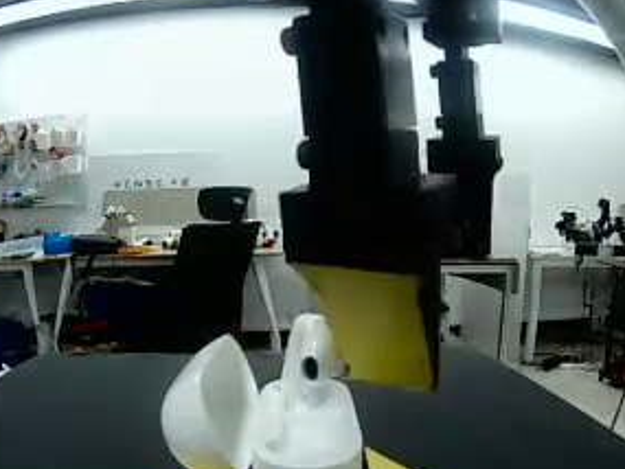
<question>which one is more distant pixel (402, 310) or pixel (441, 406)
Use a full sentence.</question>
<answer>Of pixel (402, 310) and pixel (441, 406), the one sitting further away is pixel (441, 406).</answer>
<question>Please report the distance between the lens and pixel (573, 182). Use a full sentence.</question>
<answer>The estimated depth of pixel (573, 182) from the camera is 3.24 m.</answer>
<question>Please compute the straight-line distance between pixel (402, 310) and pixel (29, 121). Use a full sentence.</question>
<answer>A straight line from pixel (402, 310) to pixel (29, 121) would be 3.64 m long.</answer>
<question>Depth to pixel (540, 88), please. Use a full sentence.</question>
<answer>The scene depth at pixel (540, 88) is 3.25 m.</answer>
